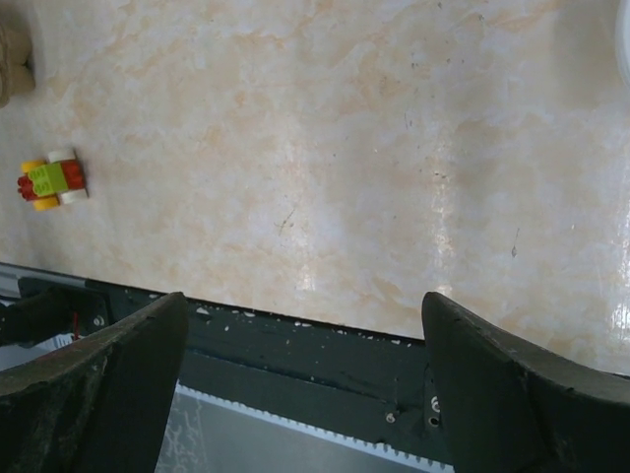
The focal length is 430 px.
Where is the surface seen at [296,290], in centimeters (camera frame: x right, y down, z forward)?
(-1.8, 5.2, 41.3)

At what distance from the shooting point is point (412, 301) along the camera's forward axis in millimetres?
360

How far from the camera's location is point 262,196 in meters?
0.403

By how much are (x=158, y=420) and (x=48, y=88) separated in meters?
0.525

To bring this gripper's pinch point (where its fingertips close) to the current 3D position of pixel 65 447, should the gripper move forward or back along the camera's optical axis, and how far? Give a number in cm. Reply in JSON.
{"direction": "back", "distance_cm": 7.5}

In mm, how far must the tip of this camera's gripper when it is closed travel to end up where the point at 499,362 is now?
74

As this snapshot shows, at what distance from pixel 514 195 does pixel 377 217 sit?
0.346 feet

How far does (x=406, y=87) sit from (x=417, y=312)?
0.182 meters

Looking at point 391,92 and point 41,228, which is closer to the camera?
point 391,92

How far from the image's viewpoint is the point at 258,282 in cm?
43.3

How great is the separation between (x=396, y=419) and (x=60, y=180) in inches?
17.47

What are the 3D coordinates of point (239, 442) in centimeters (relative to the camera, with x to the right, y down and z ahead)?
(-9.0, 24.6, 50.3)

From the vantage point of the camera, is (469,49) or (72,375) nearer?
(72,375)

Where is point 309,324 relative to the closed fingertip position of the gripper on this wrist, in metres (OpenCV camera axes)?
(-0.002, 0.065, 0.268)

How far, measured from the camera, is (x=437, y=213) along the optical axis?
0.331m

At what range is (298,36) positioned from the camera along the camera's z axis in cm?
34.6

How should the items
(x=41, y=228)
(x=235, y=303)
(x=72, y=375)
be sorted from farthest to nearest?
(x=41, y=228)
(x=235, y=303)
(x=72, y=375)

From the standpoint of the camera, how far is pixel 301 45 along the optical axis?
347 mm

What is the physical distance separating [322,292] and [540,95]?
0.237 m

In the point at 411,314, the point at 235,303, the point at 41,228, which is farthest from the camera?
the point at 41,228

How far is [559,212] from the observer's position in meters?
0.292

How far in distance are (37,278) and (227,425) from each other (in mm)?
359

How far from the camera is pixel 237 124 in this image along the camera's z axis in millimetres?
395

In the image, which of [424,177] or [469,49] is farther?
[424,177]

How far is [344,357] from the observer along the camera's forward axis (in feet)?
1.328

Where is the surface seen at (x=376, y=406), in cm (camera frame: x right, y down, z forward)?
(5.8, 16.0, 39.9)

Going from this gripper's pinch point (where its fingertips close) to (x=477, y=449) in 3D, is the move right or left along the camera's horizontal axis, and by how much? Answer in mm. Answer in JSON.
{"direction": "right", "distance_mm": 42}
